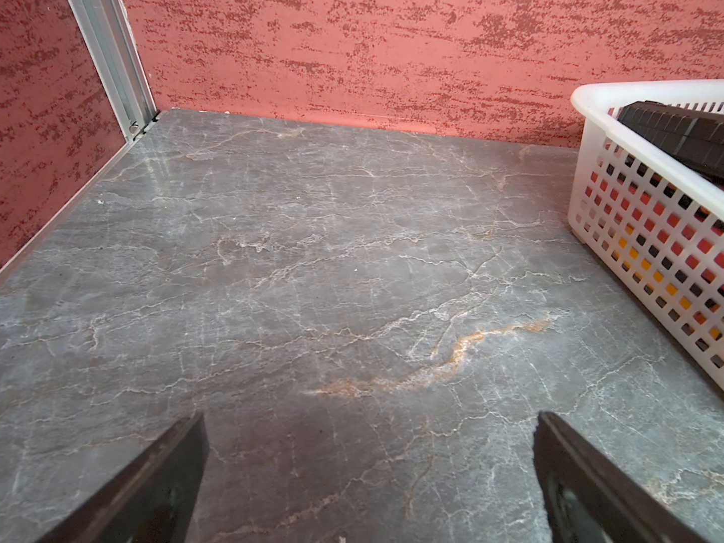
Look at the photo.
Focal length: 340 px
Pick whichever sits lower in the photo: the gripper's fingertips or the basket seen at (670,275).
the gripper's fingertips
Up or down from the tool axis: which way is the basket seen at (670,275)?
down
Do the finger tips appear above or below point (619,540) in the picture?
above
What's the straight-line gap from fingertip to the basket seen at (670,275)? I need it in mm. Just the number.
231
